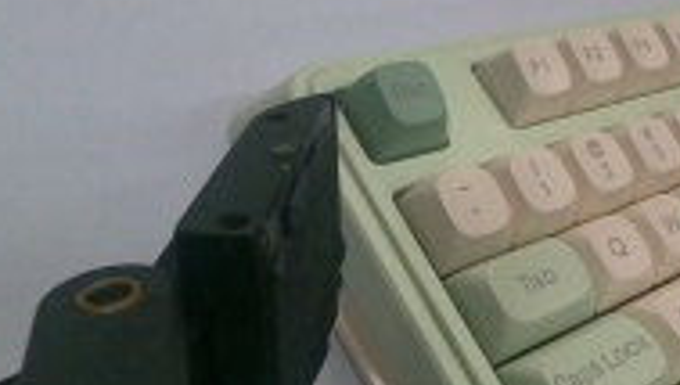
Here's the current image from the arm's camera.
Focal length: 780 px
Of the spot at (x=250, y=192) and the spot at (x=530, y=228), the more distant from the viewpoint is the spot at (x=530, y=228).
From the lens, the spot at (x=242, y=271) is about 2.9 inches away.
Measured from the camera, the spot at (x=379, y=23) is 9.2 inches away.
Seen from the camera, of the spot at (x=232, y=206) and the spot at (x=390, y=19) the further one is the spot at (x=390, y=19).
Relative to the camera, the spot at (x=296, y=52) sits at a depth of 8.4 inches.
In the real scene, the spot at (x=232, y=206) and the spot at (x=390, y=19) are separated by 6.6 inches, point to point.
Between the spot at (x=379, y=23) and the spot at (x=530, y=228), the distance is 4.0 inches.
